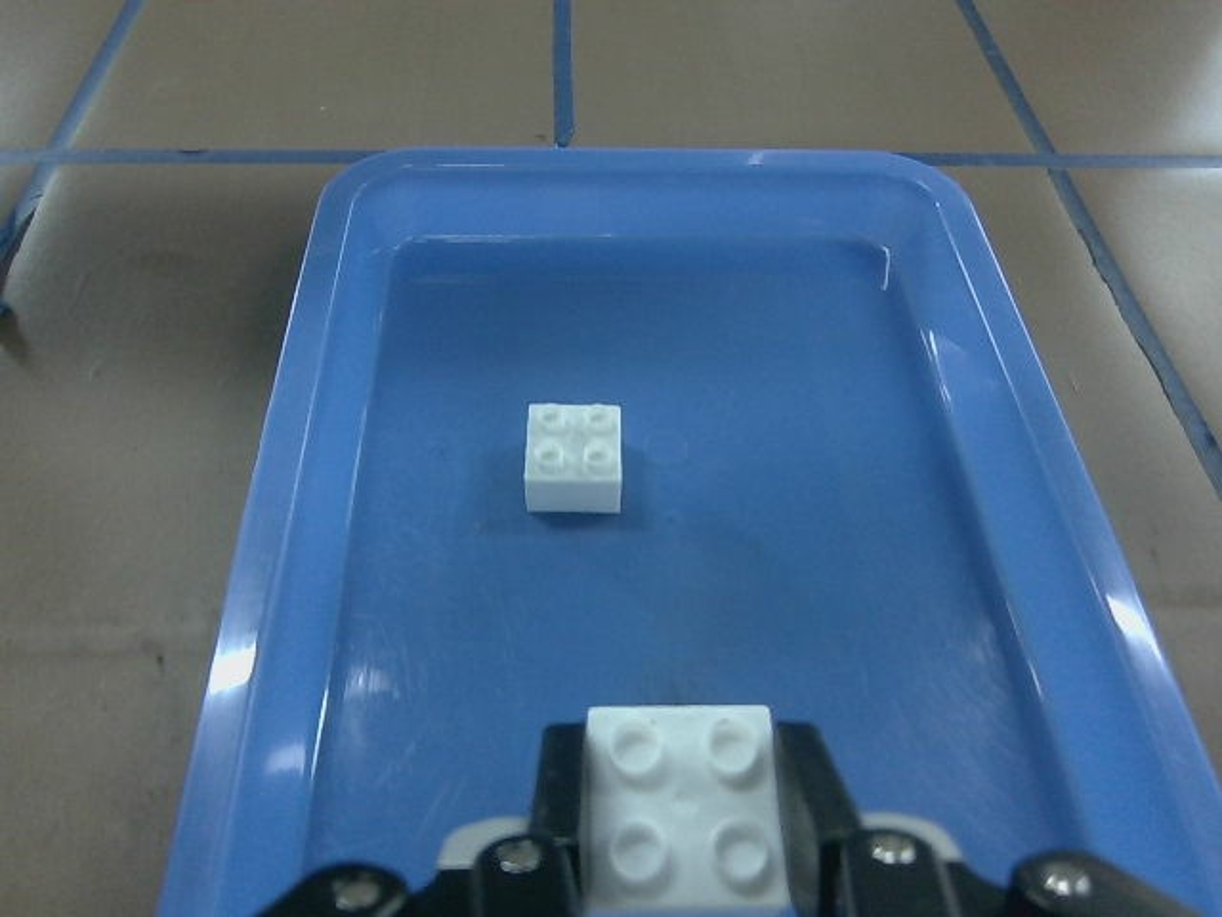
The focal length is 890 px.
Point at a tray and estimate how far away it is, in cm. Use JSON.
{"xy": [860, 543], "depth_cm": 30.2}
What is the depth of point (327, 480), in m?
0.296
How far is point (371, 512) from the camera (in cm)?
30.3
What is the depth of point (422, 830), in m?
0.244
